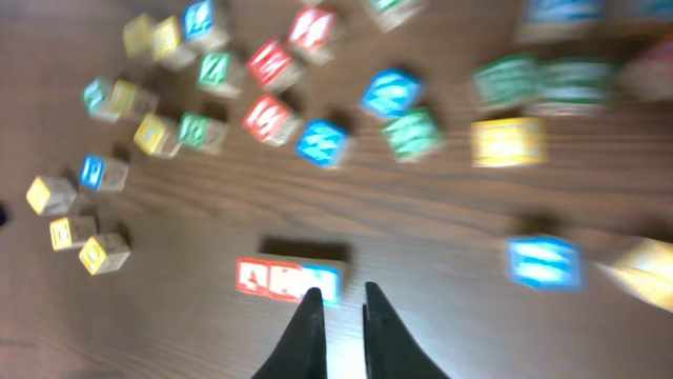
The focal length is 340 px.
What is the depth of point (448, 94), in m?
0.276
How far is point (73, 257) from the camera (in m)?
0.405
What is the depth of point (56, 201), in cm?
38.9
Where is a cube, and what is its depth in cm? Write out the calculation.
Position in the image: (106, 251)
Edge pixels: (100, 234), (108, 272)
Apparent span = √((108 − 100)² + (272 − 234)²) = 39 px
True span ≈ 4.2 cm
Depth = focal length × true span / apparent span = 340 × 4.2 / 39 = 36.6 cm
